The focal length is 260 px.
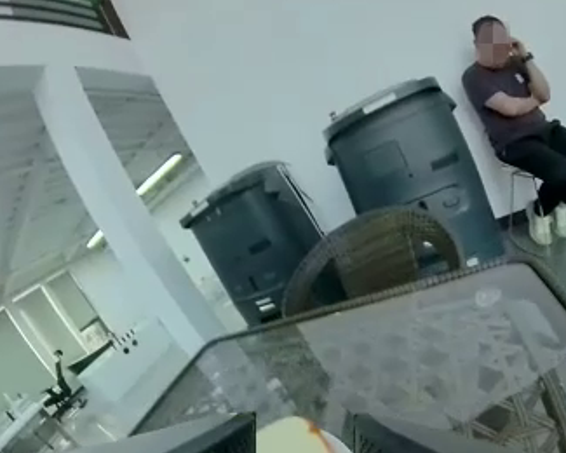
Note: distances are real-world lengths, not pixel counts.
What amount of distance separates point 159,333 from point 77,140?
3.565 m

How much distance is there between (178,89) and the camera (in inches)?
81.48

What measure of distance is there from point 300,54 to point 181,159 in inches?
127.42

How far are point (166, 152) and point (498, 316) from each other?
4.420 m

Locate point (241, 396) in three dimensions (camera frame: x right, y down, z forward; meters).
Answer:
(-0.063, 0.236, 0.318)

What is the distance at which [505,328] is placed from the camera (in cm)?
19.4

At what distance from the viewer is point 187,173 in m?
4.865

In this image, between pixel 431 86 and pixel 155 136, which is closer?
pixel 431 86

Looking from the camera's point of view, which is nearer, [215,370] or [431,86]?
[215,370]

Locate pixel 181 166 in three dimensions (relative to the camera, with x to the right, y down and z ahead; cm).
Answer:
(-176.1, -109.0, 458.7)

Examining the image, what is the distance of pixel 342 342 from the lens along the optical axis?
1.045 ft

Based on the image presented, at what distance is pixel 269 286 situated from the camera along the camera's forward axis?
1281 millimetres

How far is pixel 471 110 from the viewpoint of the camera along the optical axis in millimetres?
1438

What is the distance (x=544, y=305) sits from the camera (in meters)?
0.184

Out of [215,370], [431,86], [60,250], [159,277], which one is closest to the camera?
[215,370]

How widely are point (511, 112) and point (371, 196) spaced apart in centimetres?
91.9

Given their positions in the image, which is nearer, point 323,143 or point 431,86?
point 431,86

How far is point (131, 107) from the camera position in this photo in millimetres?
2677

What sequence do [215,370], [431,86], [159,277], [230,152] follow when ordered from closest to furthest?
1. [215,370]
2. [431,86]
3. [159,277]
4. [230,152]

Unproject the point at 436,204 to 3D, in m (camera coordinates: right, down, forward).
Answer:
(0.611, -0.108, 0.976)

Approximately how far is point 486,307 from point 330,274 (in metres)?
0.657

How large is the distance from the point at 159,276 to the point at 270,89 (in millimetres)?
1444

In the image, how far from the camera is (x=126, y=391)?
9.937 feet
